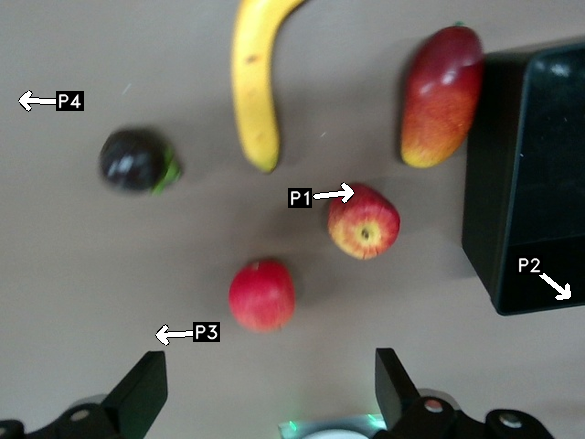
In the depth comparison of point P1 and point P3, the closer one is point P1.
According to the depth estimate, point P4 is 33.6 centimeters from the camera.
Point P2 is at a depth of 34.8 centimeters.
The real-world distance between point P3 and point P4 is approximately 31.8 centimeters.
